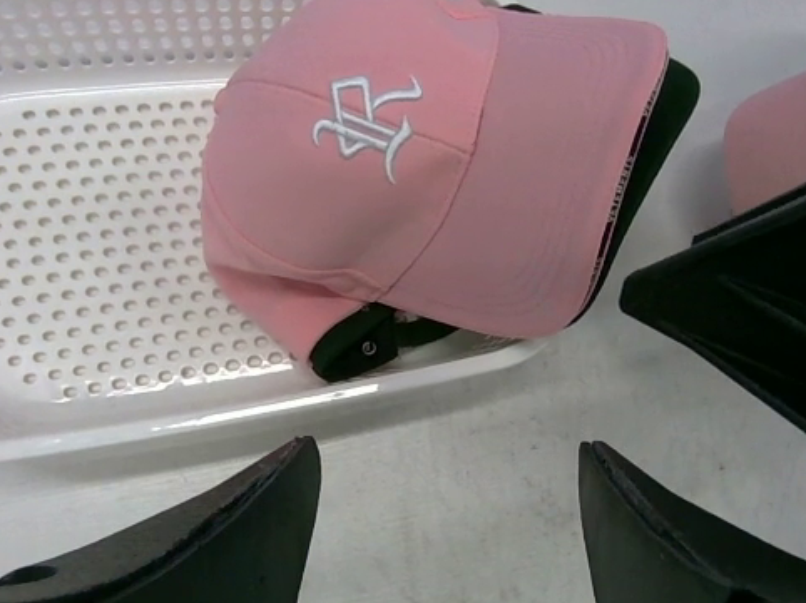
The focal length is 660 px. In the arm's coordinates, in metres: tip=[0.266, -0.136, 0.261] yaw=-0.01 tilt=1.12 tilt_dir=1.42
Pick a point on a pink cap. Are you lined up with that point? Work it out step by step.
Pink cap: at (428, 169)
Going straight down, the gripper lands at: (350, 491)
Offset right in the image ~ 0.015 m
Offset up in the image ~ 0.136 m
Image right, in the arm's axes = (cos(yaw), sin(yaw)) = (cos(-0.01), sin(-0.01)) = (1.000, -0.010)
Image up, in the arm's axes = (-sin(yaw), cos(yaw)) = (0.010, 1.000)
Move = offset right * image right + offset up * image up = 0.015 * (1.000, -0.010) + 0.136 * (0.010, 1.000) = (0.016, 0.136) m
New position = tip + move = (0.266, -0.136) + (0.016, 0.136) = (0.282, 0.000) m
Distance to move = sqrt(0.016**2 + 0.136**2) = 0.137 m
Lined up (within 0.02 m)? 0.137 >= 0.02, so no
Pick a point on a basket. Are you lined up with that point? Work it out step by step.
Basket: at (76, 253)
Going straight down, the gripper lands at: (350, 491)
Offset right in the image ~ -0.158 m
Offset up in the image ~ 0.125 m
Image right, in the arm's axes = (cos(yaw), sin(yaw)) = (cos(-0.01), sin(-0.01)) = (1.000, -0.010)
Image up, in the arm's axes = (-sin(yaw), cos(yaw)) = (0.010, 1.000)
Move = offset right * image right + offset up * image up = -0.158 * (1.000, -0.010) + 0.125 * (0.010, 1.000) = (-0.157, 0.127) m
New position = tip + move = (0.266, -0.136) + (-0.157, 0.127) = (0.109, -0.009) m
Distance to move = sqrt((-0.157)**2 + 0.127**2) = 0.202 m
Lined up (within 0.02 m)? 0.202 >= 0.02, so no
